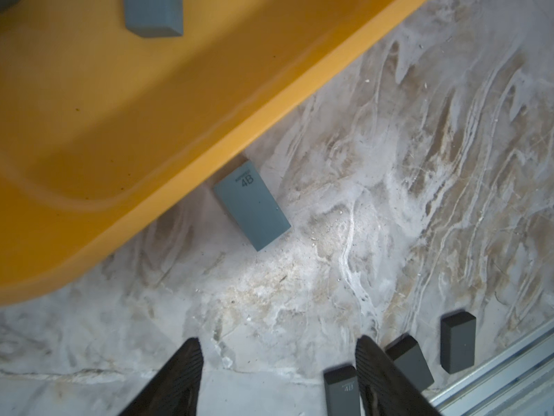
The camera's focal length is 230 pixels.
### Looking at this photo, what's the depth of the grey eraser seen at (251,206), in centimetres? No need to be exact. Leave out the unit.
13

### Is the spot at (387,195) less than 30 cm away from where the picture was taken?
Yes

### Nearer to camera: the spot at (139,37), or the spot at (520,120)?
spot at (139,37)

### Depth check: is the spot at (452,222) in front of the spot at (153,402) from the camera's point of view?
No

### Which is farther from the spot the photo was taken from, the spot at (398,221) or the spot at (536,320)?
spot at (536,320)

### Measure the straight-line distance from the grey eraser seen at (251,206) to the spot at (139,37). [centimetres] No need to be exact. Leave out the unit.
9

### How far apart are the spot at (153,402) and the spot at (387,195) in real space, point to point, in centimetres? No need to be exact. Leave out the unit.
15

